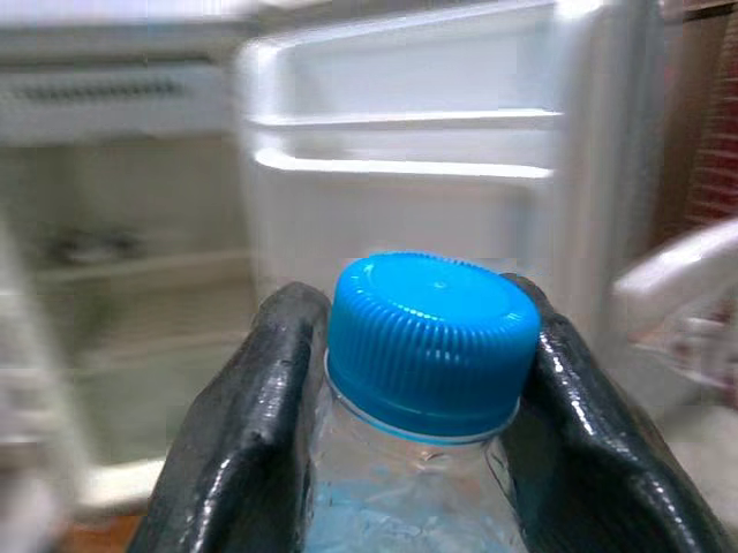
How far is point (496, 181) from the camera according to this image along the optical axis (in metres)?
0.398

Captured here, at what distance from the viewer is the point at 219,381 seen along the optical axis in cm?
6.6

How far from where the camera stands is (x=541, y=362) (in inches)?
2.72

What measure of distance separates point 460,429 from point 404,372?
0.012m

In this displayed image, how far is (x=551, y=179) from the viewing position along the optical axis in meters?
0.371

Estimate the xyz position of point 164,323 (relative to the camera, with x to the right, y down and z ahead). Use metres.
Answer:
(-0.405, 0.104, 0.912)

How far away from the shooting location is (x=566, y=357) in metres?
0.069

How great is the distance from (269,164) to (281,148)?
24 mm

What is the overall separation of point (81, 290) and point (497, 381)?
994 millimetres

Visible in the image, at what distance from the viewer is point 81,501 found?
82.8 cm

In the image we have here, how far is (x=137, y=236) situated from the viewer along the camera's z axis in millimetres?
827

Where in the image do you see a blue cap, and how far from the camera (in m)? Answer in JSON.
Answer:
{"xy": [432, 328], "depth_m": 0.060}

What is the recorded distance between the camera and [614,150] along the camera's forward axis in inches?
13.62

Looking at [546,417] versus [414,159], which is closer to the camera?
[546,417]

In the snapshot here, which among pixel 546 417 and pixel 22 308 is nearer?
pixel 546 417

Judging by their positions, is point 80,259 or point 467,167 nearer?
point 467,167

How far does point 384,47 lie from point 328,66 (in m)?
0.078

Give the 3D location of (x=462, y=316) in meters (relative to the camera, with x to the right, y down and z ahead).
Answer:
(0.013, 0.006, 0.063)
